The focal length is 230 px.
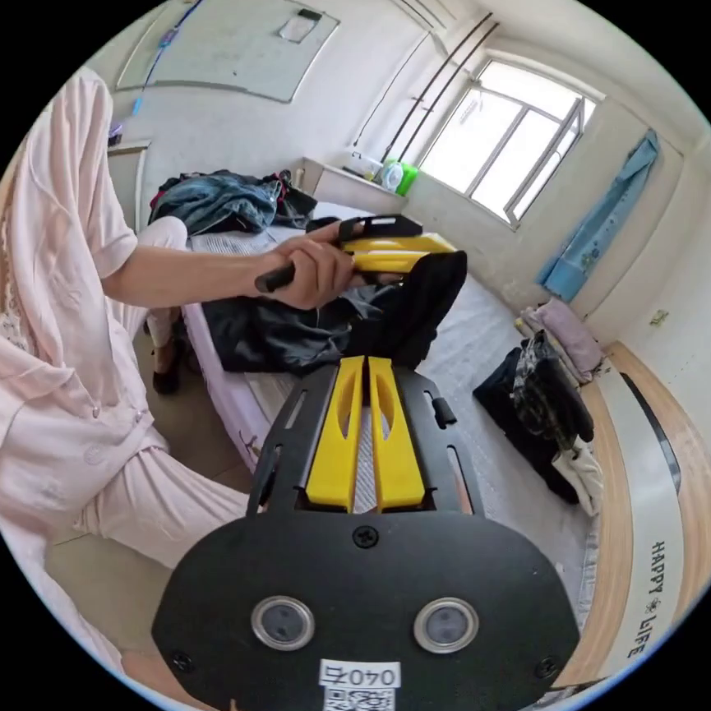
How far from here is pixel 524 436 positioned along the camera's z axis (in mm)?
590

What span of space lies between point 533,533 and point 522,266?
2354 mm

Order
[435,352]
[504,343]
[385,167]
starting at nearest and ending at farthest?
[435,352] → [504,343] → [385,167]

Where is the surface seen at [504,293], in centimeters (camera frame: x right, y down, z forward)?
(156.5, -66.7, 205.8)

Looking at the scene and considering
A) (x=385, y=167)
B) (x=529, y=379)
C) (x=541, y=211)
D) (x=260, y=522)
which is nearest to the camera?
(x=260, y=522)

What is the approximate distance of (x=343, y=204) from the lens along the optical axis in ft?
6.636

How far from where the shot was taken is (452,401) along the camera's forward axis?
0.639 metres

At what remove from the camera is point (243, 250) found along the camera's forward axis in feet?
2.338

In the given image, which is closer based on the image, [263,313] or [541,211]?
[263,313]

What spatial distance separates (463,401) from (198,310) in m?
0.796

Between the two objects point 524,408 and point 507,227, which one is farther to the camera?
point 507,227

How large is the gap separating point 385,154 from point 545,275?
84.92 inches

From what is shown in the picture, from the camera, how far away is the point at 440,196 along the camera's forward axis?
2259mm

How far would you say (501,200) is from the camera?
1.866 meters

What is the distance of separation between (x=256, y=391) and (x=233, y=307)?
0.239m

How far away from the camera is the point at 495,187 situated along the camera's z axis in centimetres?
187.3

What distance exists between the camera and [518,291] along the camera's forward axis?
194.0 cm

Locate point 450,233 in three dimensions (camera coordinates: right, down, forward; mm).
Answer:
(1087, -1422, 2312)

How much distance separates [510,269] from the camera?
195.5cm

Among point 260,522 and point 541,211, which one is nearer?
point 260,522

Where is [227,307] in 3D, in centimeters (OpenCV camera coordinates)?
(-31.9, -12.0, 51.3)

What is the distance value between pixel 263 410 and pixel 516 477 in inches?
28.37

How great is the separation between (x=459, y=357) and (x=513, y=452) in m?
0.406
